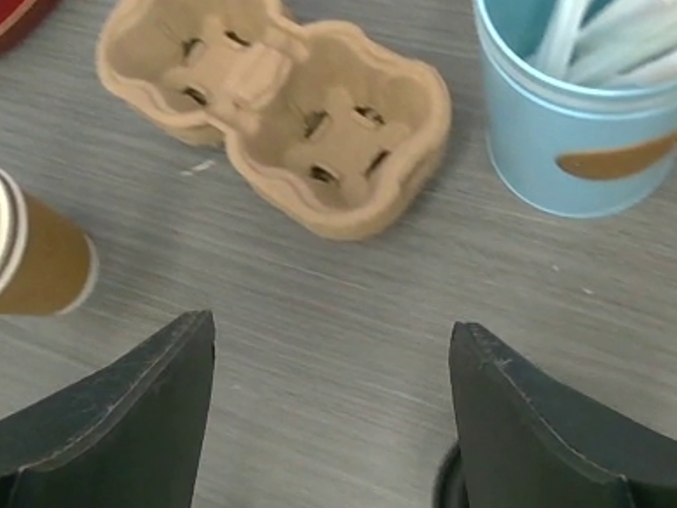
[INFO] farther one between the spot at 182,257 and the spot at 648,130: the spot at 182,257
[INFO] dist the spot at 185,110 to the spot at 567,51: 211 mm
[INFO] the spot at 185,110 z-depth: 396 mm
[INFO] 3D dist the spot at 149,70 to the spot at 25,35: 157 mm
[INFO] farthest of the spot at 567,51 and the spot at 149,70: the spot at 149,70
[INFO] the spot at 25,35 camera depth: 515 mm
